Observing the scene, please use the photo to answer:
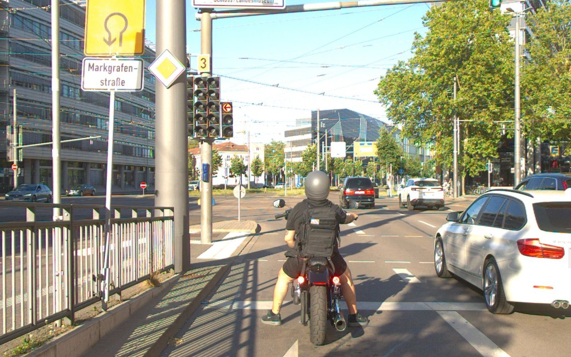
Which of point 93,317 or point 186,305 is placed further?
point 186,305

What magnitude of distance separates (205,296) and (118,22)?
346 cm

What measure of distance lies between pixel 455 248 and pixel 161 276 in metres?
4.35

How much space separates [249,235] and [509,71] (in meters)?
49.7

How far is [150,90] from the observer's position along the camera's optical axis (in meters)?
6.27

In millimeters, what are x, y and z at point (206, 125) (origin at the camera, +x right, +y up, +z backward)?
(-1850, 1191, -14892)

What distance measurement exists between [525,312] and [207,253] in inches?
292

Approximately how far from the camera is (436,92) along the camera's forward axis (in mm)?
62633

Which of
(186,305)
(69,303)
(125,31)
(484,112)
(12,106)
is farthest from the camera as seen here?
(12,106)

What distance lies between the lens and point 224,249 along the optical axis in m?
13.6

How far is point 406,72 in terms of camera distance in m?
66.6

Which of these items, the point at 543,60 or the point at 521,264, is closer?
the point at 521,264

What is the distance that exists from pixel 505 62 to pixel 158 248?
58341mm

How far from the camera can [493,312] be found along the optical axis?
7.38m

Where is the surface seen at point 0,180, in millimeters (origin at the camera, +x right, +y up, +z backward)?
(-33524, -244, -75572)

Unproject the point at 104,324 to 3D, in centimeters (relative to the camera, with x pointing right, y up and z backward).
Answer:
(-164, -126, -578)

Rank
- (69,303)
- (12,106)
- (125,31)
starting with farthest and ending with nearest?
(12,106) → (125,31) → (69,303)

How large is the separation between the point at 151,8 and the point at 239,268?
220 inches

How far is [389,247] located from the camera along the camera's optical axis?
47.9 feet

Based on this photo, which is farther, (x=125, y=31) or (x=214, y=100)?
(x=214, y=100)

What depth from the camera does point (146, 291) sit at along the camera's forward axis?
7472mm

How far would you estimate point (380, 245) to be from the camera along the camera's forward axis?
15.0 meters

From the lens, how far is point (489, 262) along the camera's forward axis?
767cm
